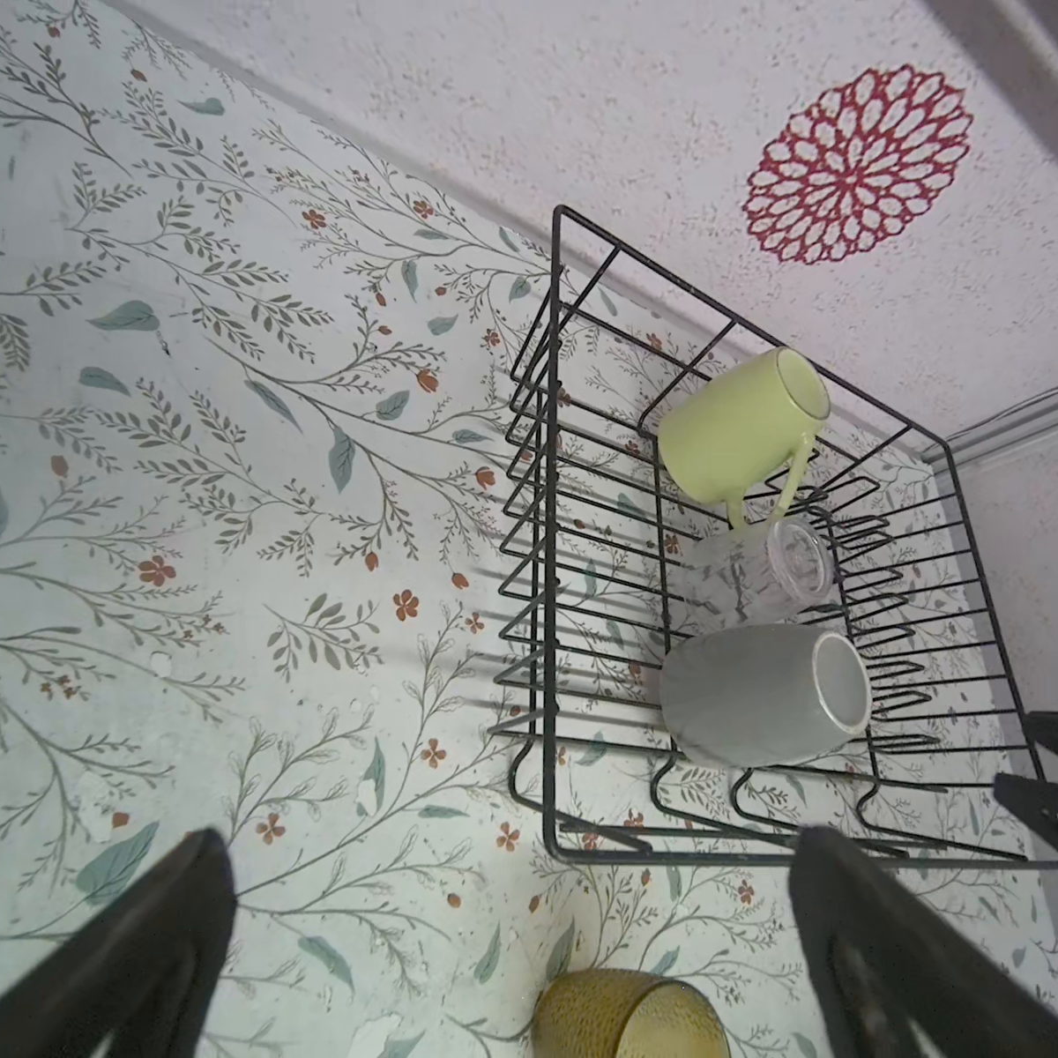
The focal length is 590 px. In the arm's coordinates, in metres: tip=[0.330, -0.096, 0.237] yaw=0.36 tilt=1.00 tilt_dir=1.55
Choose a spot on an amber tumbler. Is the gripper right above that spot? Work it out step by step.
Amber tumbler: pixel (627, 1017)
Where the gripper would land: (283, 828)
Error right in the image ≈ 0.142 m
Error up in the image ≈ -0.071 m
Image right, in the arm's axes = (cos(yaw), sin(yaw)) = (cos(0.36), sin(0.36)) = (0.936, 0.352)
Image up, in the arm's axes = (-sin(yaw), cos(yaw)) = (-0.352, 0.936)
Move = error right × image right + error up × image up = 0.142 × (0.936, 0.352) + (-0.071) × (-0.352, 0.936) = (0.158, -0.016) m
Target = tip + move = (0.330, -0.096) + (0.158, -0.016) = (0.488, -0.112) m
Length of the move = √(0.158² + (-0.016)²) = 0.159 m
Lined up (within 0.02 m)? 0.159 ≥ 0.02, so no
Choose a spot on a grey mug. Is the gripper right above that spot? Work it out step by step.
Grey mug: pixel (759, 697)
Where the gripper would land: (283, 828)
Error right in the image ≈ 0.236 m
Error up in the image ≈ 0.062 m
Image right, in the arm's axes = (cos(yaw), sin(yaw)) = (cos(0.36), sin(0.36)) = (0.936, 0.352)
Image up, in the arm's axes = (-sin(yaw), cos(yaw)) = (-0.352, 0.936)
Move = error right × image right + error up × image up = 0.236 × (0.936, 0.352) + 0.062 × (-0.352, 0.936) = (0.199, 0.141) m
Target = tip + move = (0.330, -0.096) + (0.199, 0.141) = (0.529, 0.045) m
Length of the move = √(0.199² + 0.141²) = 0.244 m
Lined up (within 0.02 m)? 0.244 ≥ 0.02, so no
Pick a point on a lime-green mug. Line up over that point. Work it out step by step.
Lime-green mug: pixel (737, 426)
Where the gripper would land: (283, 828)
Error right in the image ≈ 0.249 m
Error up in the image ≈ 0.238 m
Image right, in the arm's axes = (cos(yaw), sin(yaw)) = (cos(0.36), sin(0.36)) = (0.936, 0.352)
Image up, in the arm's axes = (-sin(yaw), cos(yaw)) = (-0.352, 0.936)
Move = error right × image right + error up × image up = 0.249 × (0.936, 0.352) + 0.238 × (-0.352, 0.936) = (0.149, 0.310) m
Target = tip + move = (0.330, -0.096) + (0.149, 0.310) = (0.479, 0.214) m
Length of the move = √(0.149² + 0.310²) = 0.344 m
Already lined up (within 0.02 m)? 0.344 ≥ 0.02, so no
